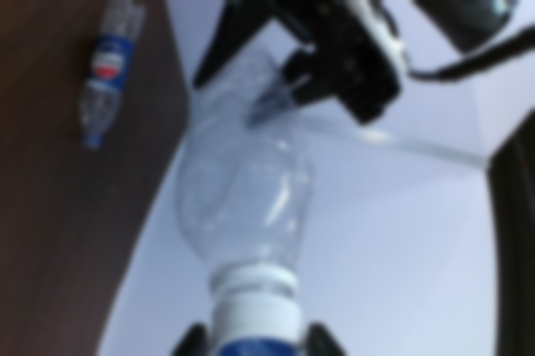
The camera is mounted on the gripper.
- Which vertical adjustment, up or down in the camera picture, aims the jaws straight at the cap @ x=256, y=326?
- up
